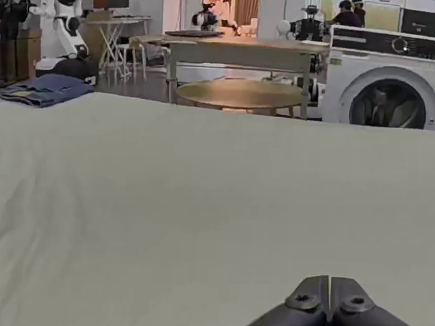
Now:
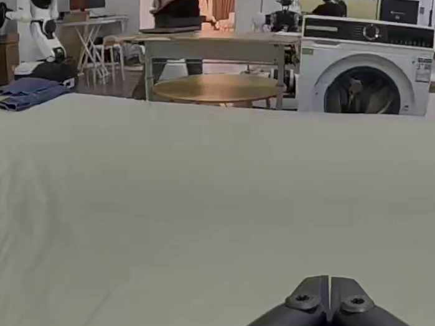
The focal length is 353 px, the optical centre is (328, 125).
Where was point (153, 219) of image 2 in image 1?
[188, 228]
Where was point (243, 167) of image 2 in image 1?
[277, 177]
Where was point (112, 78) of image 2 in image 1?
[133, 78]
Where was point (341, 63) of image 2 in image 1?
[369, 75]
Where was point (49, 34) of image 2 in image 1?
[72, 31]
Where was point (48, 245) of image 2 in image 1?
[77, 251]
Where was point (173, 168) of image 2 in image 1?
[206, 175]
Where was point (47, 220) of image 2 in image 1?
[75, 224]
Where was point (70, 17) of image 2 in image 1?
[93, 15]
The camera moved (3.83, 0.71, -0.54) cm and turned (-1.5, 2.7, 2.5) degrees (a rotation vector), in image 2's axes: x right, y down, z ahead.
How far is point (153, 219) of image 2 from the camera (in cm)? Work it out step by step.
Match in image 1: (188, 228)
Lens distortion: too large to triangulate
Estimated depth ≈ 43.5 cm
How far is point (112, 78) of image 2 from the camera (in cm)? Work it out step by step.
Match in image 1: (133, 78)
Lens distortion: too large to triangulate
Estimated depth ≈ 395.2 cm
